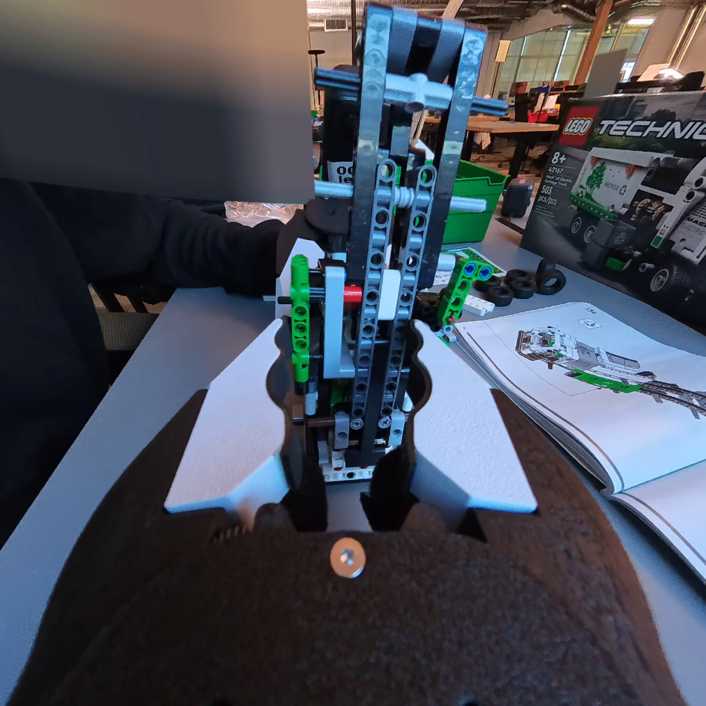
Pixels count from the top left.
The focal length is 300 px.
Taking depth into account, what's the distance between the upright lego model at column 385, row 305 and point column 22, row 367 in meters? Roughly 0.30 metres.
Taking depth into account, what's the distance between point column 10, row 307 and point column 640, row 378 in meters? Roughly 0.50 metres.
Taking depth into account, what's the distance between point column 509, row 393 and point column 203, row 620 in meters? Roughly 0.25 metres.
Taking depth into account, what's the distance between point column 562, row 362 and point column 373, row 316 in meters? Roughly 0.23 metres.
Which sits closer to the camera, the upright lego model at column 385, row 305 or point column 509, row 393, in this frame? The upright lego model at column 385, row 305.
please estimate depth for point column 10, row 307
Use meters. Roughly 0.23 metres.
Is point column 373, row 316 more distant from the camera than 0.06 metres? Yes.
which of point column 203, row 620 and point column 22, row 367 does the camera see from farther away Point column 22, row 367.
